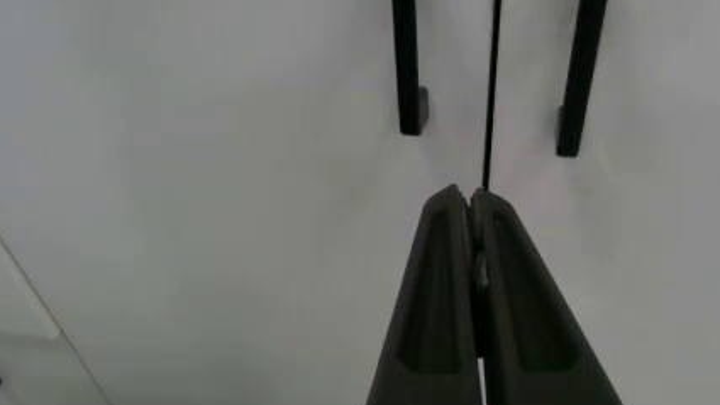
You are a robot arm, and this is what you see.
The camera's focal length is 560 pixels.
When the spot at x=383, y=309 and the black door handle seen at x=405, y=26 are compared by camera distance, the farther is the spot at x=383, y=309.
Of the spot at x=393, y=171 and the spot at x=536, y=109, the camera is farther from the spot at x=393, y=171.
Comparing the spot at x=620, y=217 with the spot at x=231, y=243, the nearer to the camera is the spot at x=620, y=217.
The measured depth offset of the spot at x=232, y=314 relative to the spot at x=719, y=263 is 16.2 cm.
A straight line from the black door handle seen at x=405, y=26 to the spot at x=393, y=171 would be 10.5 cm long.
